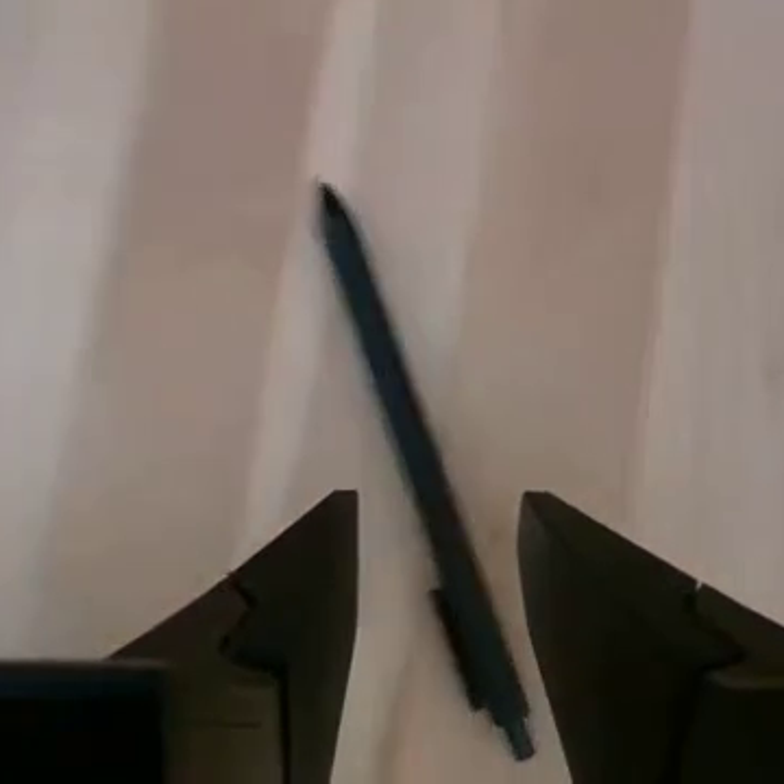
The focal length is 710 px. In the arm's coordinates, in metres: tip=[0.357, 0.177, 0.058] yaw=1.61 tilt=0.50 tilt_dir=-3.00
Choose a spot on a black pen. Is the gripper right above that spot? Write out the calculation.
Black pen: pixel (410, 445)
Spot straight below the gripper: (432, 517)
Error right in the picture ≈ -0.005 m
Error up in the picture ≈ 0.018 m
Picture right, in the arm's axes = (cos(yaw), sin(yaw)) = (cos(1.61), sin(1.61)) = (-0.039, 0.999)
Picture up, in the arm's axes = (-sin(yaw), cos(yaw)) = (-0.999, -0.039)
Move = error right · picture right + error up · picture up = -0.005 · (-0.039, 0.999) + 0.018 · (-0.999, -0.039) = (-0.018, -0.006) m
Target = tip + move = (0.357, 0.177) + (-0.018, -0.006) = (0.339, 0.171) m
Length of the move = √((-0.018)² + (-0.006)²) = 0.019 m
Lined up (within 0.02 m)? 0.019 < 0.02, so yes
